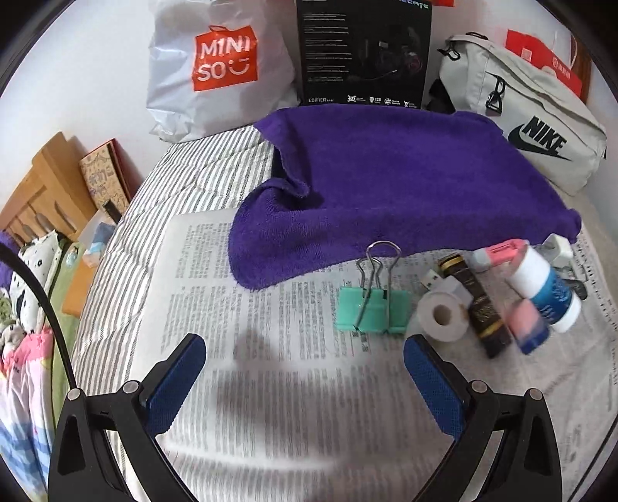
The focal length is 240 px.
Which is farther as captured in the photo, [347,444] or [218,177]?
[218,177]

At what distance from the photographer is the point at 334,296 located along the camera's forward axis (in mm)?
148

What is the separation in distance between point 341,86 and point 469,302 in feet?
1.189

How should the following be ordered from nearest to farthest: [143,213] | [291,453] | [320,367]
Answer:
[291,453]
[320,367]
[143,213]

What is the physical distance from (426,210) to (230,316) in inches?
5.65

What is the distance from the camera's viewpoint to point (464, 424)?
50mm

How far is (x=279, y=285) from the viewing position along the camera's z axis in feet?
0.508

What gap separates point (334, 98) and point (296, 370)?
392 mm

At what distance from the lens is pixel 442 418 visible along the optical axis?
0.063 meters

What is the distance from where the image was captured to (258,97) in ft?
0.870

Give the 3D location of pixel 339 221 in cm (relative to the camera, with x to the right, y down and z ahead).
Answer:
(2.0, -2.8, 13.8)

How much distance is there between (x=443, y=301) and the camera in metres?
0.110

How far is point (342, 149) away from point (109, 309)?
28.3cm

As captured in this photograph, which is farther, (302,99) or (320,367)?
(302,99)

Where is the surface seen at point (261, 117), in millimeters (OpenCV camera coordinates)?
(-67, -228, 300)

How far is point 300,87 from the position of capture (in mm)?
308

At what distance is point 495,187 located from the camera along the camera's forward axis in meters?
0.197

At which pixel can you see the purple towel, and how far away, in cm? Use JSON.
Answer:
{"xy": [386, 185], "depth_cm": 19.7}
